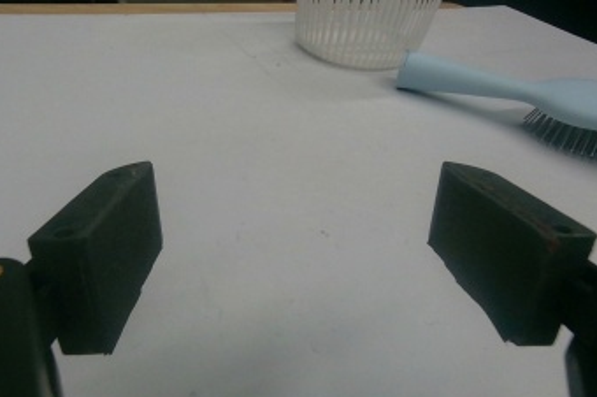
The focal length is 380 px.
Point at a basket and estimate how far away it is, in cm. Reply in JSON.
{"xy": [366, 30], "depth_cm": 31.7}
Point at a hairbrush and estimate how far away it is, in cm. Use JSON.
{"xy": [553, 97], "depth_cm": 27.4}
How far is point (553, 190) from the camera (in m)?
0.247
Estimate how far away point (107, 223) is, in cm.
7.6
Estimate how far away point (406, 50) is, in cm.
34.5
